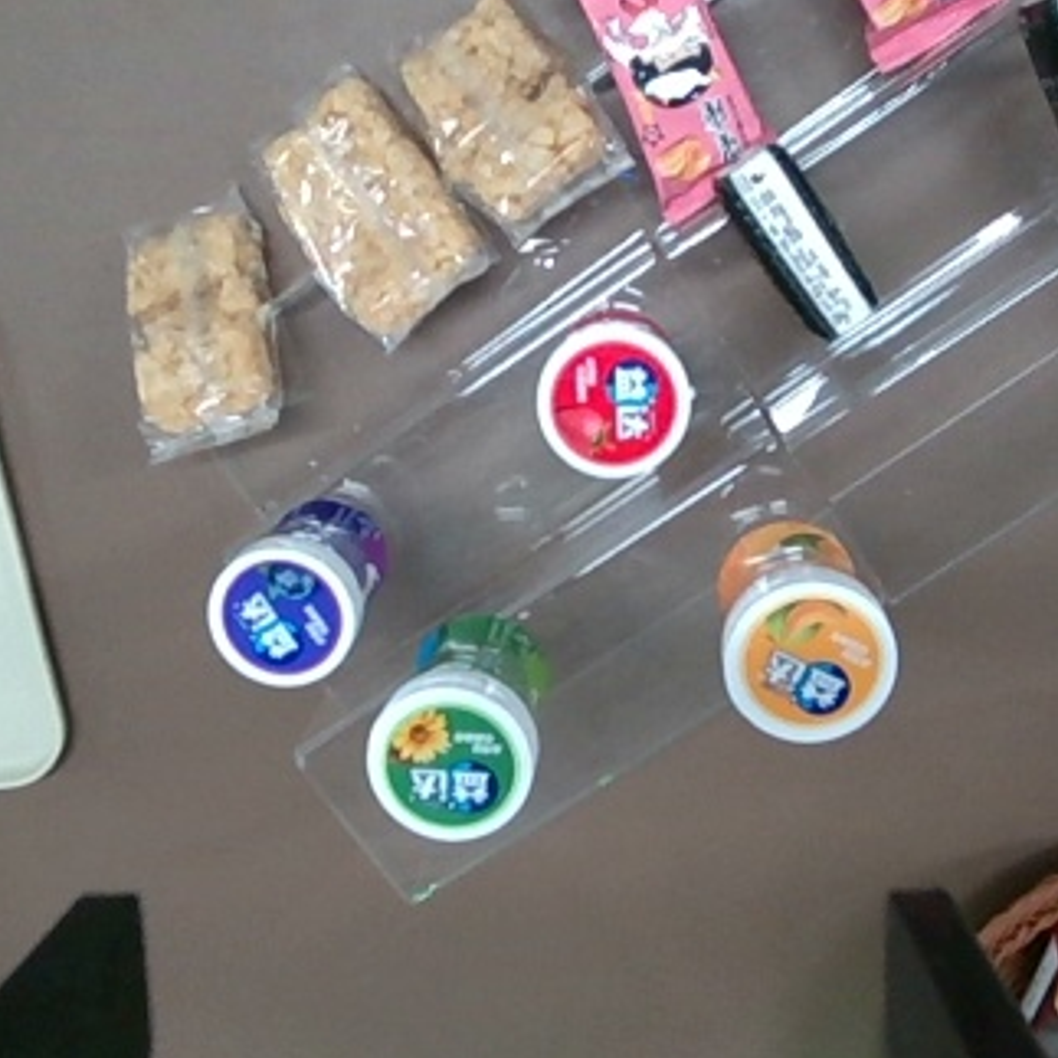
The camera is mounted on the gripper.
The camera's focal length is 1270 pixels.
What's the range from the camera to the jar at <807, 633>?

Approx. 39.7 centimeters.

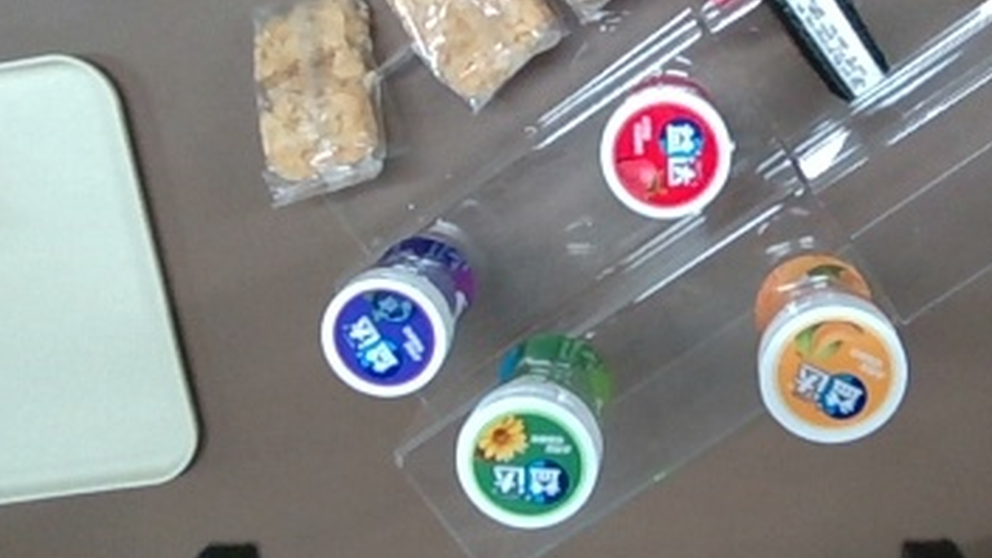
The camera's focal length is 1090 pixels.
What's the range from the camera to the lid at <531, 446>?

Approx. 41.7 centimeters.

